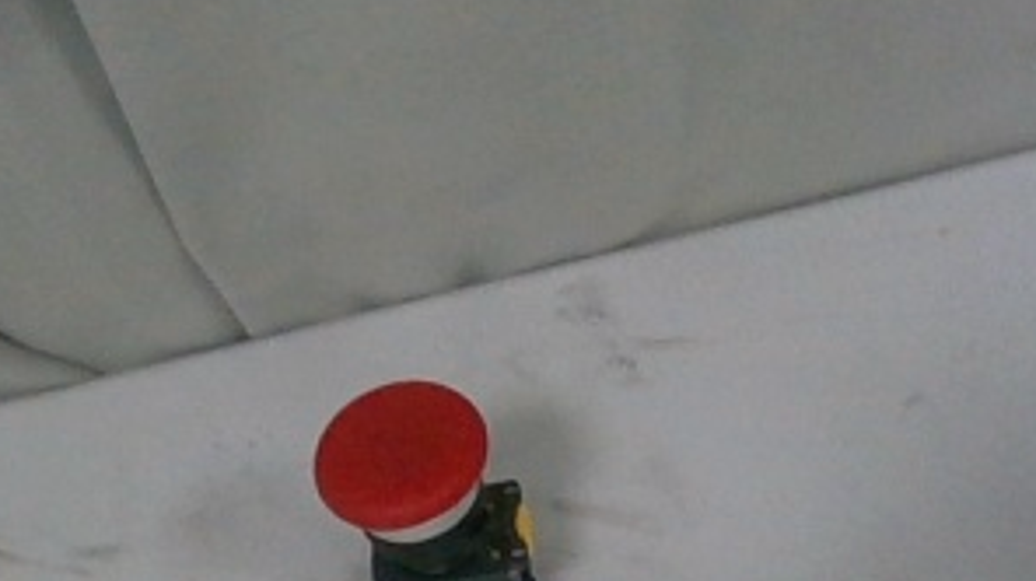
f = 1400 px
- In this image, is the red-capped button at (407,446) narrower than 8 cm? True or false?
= True.
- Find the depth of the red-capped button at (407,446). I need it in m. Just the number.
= 0.298
